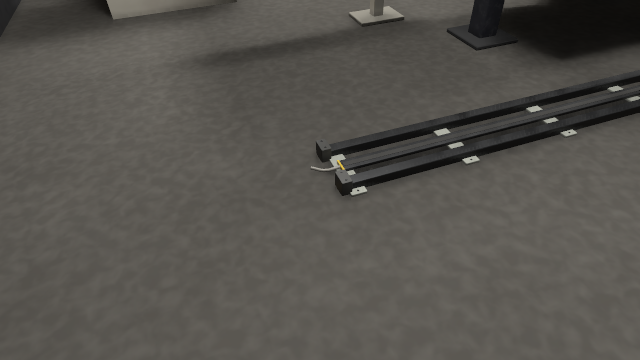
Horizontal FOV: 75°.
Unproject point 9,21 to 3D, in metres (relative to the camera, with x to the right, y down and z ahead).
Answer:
(-2.126, -1.085, 2.837)

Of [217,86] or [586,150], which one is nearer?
[586,150]

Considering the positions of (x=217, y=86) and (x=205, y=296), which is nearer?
(x=205, y=296)

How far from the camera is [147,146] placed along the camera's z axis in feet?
5.55

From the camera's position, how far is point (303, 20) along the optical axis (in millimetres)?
2703

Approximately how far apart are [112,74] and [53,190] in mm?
919

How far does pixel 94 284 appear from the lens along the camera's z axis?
1.19m

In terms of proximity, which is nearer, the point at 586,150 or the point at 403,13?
the point at 586,150

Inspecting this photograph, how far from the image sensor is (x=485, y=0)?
2233mm

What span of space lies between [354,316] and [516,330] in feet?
1.34

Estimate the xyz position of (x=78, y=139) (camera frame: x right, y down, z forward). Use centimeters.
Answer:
(-101.7, -17.1, 174.4)

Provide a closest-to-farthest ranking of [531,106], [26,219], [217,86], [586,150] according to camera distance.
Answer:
1. [26,219]
2. [586,150]
3. [531,106]
4. [217,86]

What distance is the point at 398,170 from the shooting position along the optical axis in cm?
147.5

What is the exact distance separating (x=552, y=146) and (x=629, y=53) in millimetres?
1097

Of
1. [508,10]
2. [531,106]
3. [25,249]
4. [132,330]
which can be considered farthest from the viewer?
[508,10]

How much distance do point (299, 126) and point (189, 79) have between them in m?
0.74

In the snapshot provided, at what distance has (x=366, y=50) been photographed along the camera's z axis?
233.1 centimetres

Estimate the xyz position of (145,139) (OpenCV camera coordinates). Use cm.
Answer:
(-72.9, -16.9, 173.1)

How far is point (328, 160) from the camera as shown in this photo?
5.184 ft

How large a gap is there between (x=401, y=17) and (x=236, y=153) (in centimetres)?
160.8

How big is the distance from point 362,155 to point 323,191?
226 mm

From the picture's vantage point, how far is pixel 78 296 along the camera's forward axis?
1.16 meters

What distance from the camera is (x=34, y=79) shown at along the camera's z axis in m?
2.17
